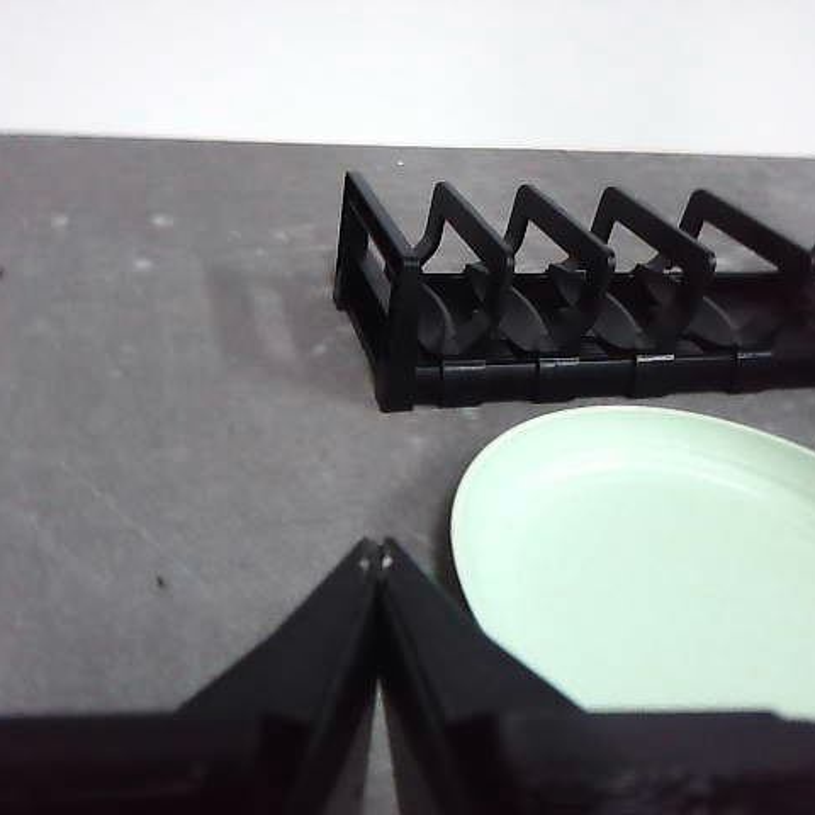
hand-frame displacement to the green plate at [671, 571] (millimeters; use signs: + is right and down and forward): 112, 90, 140
